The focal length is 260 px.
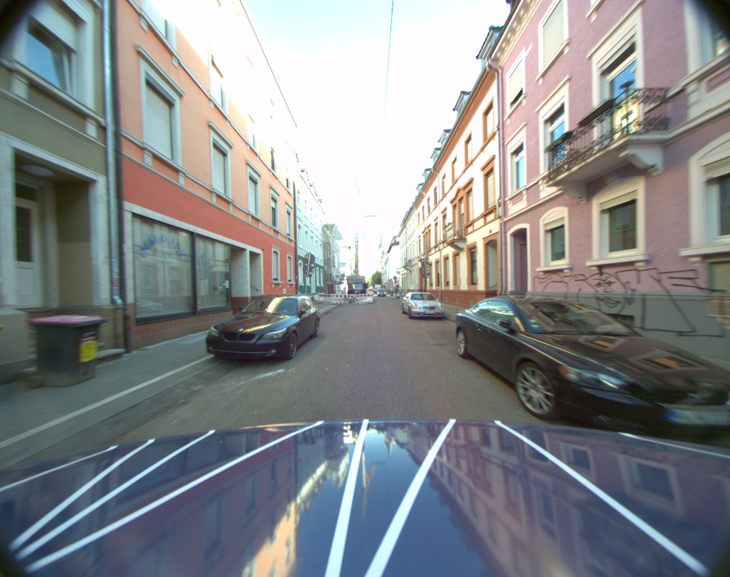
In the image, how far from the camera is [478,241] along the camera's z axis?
14.4m

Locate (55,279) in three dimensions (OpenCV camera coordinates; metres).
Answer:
(-6.57, -0.24, 5.42)

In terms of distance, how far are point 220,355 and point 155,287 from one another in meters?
3.87

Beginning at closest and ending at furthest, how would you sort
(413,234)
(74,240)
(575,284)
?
(74,240)
(575,284)
(413,234)

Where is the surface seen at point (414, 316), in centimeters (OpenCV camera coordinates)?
(237, 122, 1270)

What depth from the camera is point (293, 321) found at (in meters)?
6.60

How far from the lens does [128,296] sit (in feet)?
20.1

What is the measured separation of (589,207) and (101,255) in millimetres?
12074

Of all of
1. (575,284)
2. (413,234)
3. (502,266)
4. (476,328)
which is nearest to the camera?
(476,328)

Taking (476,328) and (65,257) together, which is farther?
(65,257)

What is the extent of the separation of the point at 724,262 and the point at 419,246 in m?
27.7

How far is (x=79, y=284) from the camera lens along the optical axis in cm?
542

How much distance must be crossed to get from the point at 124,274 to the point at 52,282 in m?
1.14

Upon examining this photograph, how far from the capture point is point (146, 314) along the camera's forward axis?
6.75 metres

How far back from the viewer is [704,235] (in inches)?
184

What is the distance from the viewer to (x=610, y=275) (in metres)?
6.54

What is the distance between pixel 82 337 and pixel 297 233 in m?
17.5

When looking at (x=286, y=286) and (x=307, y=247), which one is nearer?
(x=286, y=286)

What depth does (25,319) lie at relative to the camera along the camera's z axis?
16.3 feet

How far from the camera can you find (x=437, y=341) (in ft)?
25.9

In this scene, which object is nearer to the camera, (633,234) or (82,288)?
(82,288)

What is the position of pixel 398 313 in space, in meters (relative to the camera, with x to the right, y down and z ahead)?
(2.05, 1.43, 16.17)

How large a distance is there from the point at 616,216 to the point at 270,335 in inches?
364
